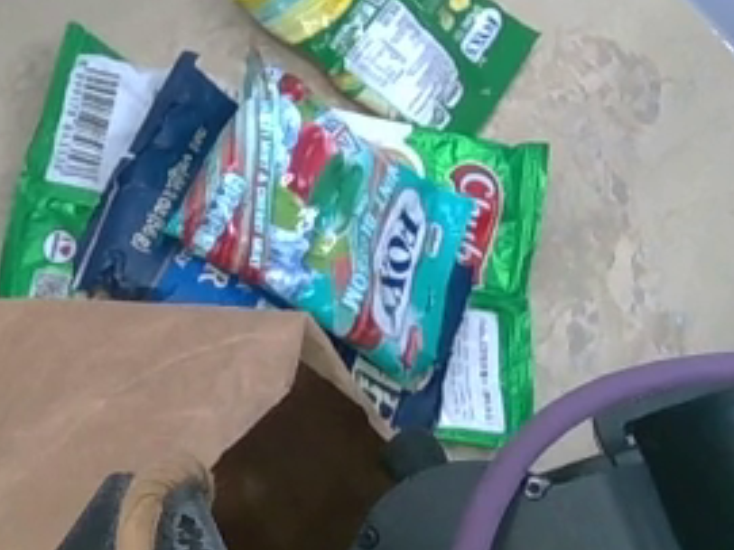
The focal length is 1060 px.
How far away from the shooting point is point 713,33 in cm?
80.2

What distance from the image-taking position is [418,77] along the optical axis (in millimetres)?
641

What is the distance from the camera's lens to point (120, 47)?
1.982 ft

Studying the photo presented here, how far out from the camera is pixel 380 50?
2.076ft

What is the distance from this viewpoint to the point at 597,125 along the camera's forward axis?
2.358 ft

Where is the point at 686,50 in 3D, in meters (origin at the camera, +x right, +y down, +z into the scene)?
(0.220, -0.156, 0.782)

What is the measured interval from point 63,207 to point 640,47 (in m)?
0.432

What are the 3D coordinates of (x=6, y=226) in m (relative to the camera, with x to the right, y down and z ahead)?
(-0.187, -0.026, 0.529)

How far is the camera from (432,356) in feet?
1.897

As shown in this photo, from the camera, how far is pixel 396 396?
0.557m

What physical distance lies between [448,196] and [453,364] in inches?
4.00

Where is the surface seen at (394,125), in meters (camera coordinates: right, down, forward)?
(0.014, -0.087, 0.629)

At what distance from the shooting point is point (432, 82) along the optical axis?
0.646 metres

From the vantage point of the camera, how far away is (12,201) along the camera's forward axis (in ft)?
1.761
